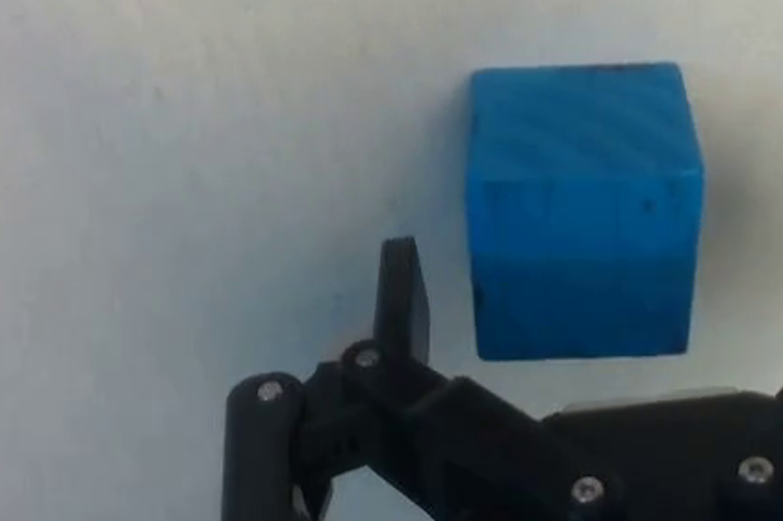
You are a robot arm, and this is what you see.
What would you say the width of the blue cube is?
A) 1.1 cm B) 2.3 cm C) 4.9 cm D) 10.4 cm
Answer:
C
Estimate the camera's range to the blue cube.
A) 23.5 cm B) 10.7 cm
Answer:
A
